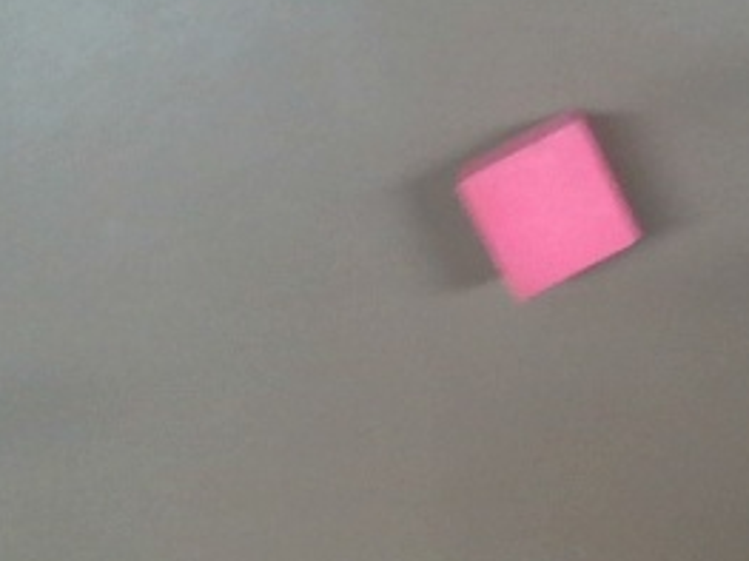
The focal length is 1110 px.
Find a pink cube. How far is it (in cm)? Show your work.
Location: (548, 206)
Edge pixels: (515, 140), (580, 270)
Size in pixels = sqrt((580 - 515)**2 + (270 - 140)**2) = 145 px
Real size ~ 6.3 cm
Distance = focal length * real size / size in pixels = 1110 * 6.3 / 145 = 48.2 cm
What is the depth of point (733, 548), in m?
0.577
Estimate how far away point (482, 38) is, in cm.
51.7
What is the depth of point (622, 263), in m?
0.542
